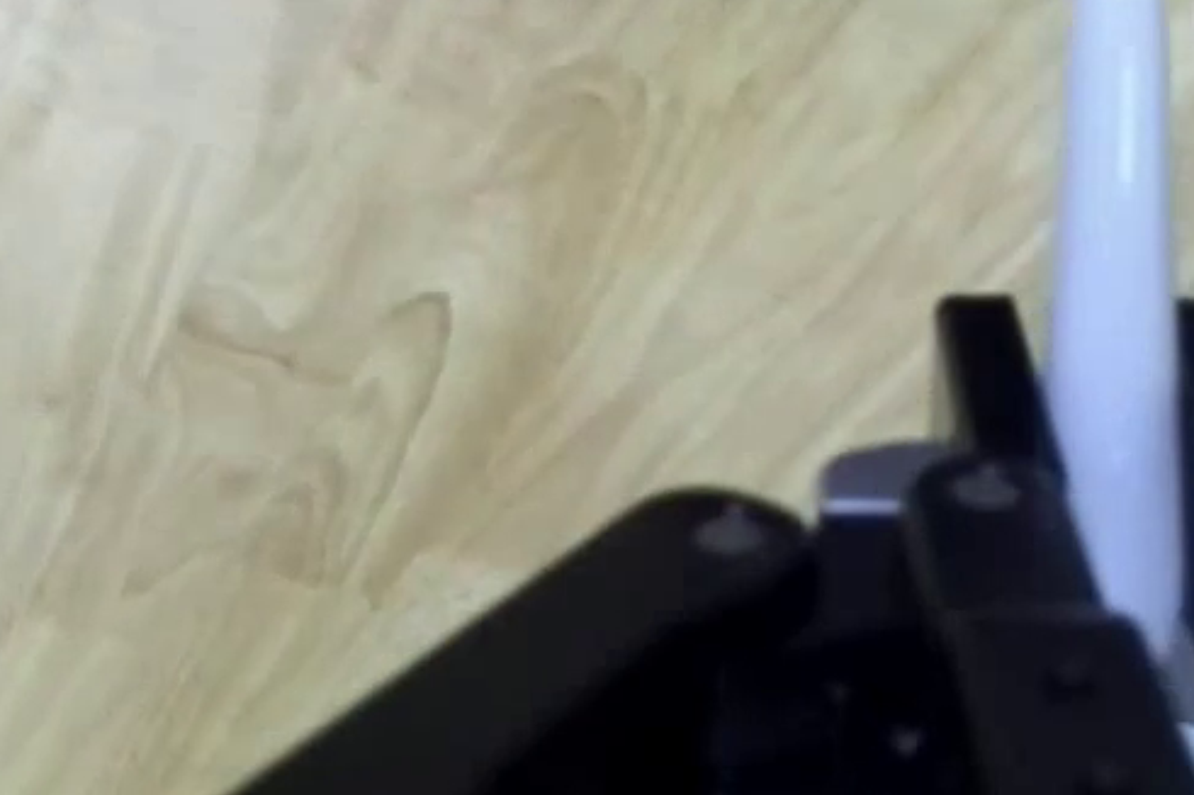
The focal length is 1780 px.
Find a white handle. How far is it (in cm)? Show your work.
Pixel: (1112, 368)
Endpoints: (1054, 310), (1173, 307)
Span in the image = √((1173 - 1054)² + (310 - 307)²) = 119 px
Physical span ≈ 1.0 cm
Distance = focal length · physical span / span in the image = 1780 · 1.0 / 119 = 15.0 cm
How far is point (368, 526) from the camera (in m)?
0.570
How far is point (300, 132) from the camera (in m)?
0.456
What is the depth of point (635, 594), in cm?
11.4
